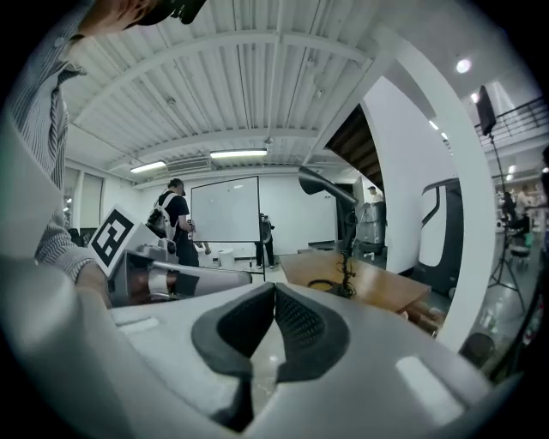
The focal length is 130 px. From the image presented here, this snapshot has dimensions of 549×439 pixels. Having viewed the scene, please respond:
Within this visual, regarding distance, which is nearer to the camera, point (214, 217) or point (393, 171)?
point (393, 171)

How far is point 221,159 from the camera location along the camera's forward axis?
3.380 metres

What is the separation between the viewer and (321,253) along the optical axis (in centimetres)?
129.8

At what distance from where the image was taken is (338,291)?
50.8 centimetres

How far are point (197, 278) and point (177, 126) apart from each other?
10.062 ft

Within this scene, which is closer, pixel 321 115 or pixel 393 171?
pixel 393 171

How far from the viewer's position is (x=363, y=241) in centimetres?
268.7

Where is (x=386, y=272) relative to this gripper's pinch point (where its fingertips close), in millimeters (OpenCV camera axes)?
(695, 281, 519)

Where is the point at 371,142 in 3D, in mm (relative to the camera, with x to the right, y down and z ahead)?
(1924, -1513, 2021)

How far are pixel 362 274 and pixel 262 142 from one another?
10.388 feet

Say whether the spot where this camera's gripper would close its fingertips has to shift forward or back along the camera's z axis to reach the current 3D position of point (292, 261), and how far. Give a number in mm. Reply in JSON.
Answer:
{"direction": "forward", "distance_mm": 981}

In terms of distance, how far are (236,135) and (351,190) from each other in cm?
411.2

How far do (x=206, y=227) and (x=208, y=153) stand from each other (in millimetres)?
2237

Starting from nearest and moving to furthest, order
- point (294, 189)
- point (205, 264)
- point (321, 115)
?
1. point (321, 115)
2. point (205, 264)
3. point (294, 189)

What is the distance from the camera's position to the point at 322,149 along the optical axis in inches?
108.79

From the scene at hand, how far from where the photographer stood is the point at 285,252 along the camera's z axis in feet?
13.129

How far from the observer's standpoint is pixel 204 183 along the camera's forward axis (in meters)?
3.709

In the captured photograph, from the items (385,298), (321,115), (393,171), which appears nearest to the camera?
(385,298)

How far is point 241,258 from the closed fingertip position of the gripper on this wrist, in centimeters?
398.5

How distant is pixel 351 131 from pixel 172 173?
4.550m

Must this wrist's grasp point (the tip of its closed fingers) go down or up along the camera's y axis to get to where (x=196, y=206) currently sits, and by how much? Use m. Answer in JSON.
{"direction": "up", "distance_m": 0.252}

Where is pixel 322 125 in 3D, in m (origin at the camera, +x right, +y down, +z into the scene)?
(0.926, -1.845, 2.175)

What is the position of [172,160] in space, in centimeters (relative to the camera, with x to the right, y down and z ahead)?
(-282.4, -159.1, 285.4)

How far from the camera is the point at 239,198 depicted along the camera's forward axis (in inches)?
71.11

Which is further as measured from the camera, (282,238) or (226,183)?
(282,238)

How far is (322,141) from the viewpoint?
96.67 inches

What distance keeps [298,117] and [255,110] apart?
81.5 cm
